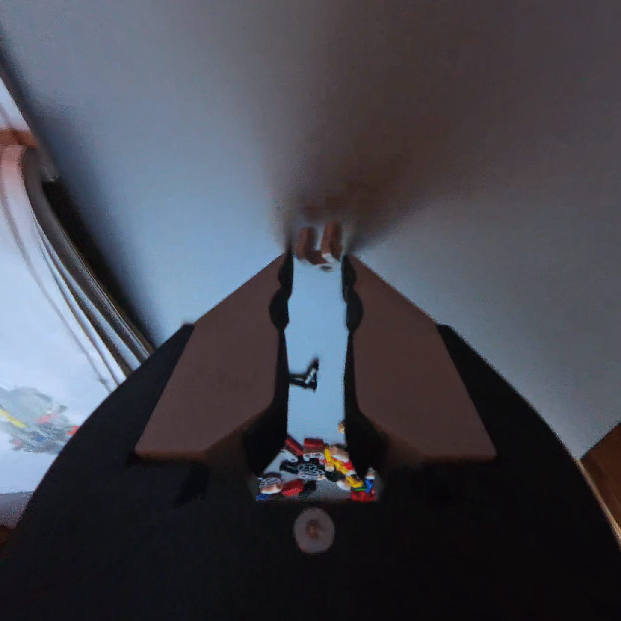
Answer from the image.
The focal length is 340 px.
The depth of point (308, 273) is 0.160 m.
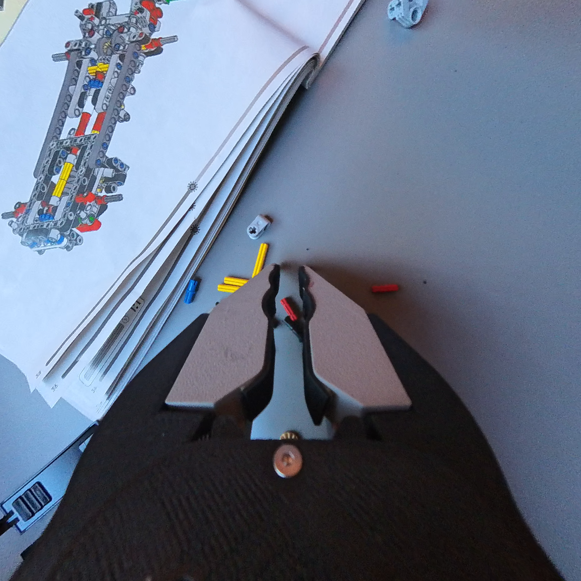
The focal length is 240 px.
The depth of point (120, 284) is 0.137 m.
